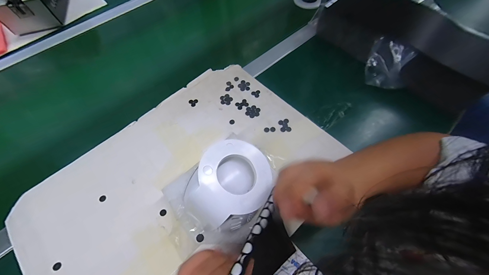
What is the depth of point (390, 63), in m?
0.385
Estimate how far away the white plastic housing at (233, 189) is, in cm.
24.2
